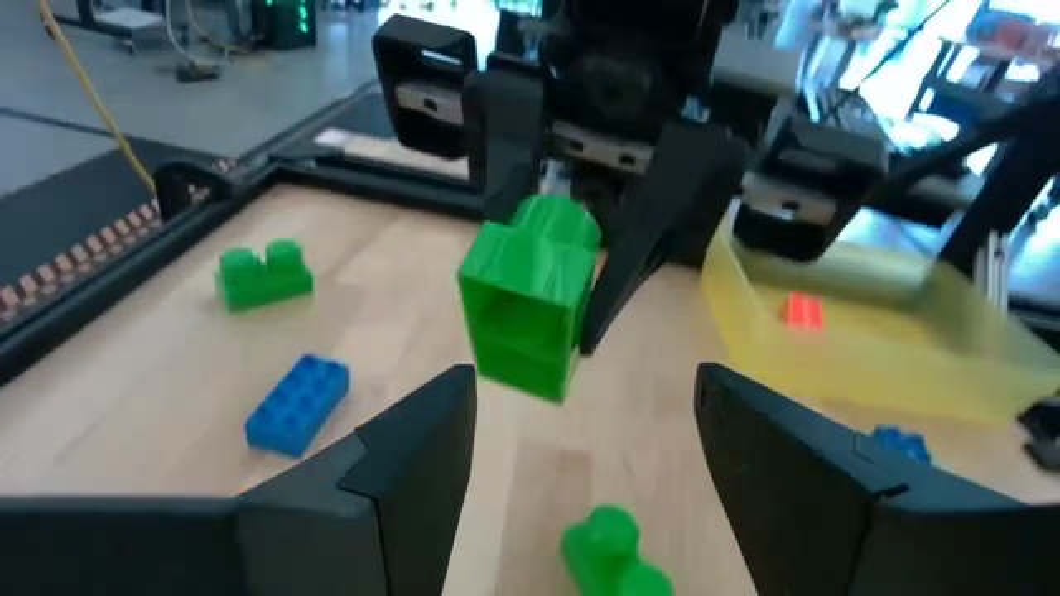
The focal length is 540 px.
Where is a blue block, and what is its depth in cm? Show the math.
Location: (289, 416)
Edge pixels: (265, 450), (329, 361)
Size in the image = √((329 − 265)² + (450 − 361)²) = 110 px
True size ≈ 6.3 cm
Depth = focal length × true size ÷ size in the image = 540 × 6.3 ÷ 110 = 30.9 cm
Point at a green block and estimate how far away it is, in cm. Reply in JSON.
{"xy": [527, 267], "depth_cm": 13.9}
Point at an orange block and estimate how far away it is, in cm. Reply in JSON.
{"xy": [804, 312], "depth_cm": 50.3}
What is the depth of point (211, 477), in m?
0.283
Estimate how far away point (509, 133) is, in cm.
18.4
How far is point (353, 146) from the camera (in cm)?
64.5
